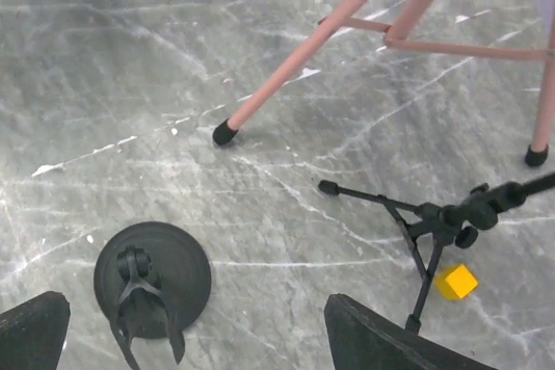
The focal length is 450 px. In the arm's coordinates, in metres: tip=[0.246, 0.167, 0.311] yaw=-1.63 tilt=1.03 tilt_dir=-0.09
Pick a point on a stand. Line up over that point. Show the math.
Stand: at (451, 222)
Spot straight below the gripper: (194, 315)
Offset right in the image ≈ 0.220 m
Offset up in the image ≈ 0.076 m
Image right, in the arm's axes = (cos(yaw), sin(yaw)) = (cos(-1.63), sin(-1.63)) = (-0.059, -0.998)
Image up, in the arm's axes = (-sin(yaw), cos(yaw)) = (0.998, -0.059)
Move = offset right × image right + offset up × image up = 0.220 × (-0.059, -0.998) + 0.076 × (0.998, -0.059) = (0.063, -0.224) m
Goal = tip + move = (0.246, 0.167) + (0.063, -0.224) = (0.309, -0.057) m
Length of the move = √(0.063² + (-0.224)²) = 0.233 m
Lined up before moving (within 0.02 m)? 0.233 ≥ 0.02, so no
